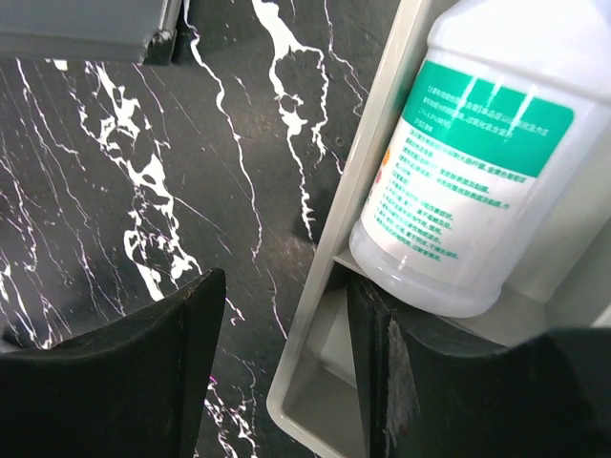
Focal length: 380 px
The longest side of the green label at (512, 129) is approximately 3 centimeters.
In this image, the depth of the white bottle at (508, 107) is roughly 8 centimeters.
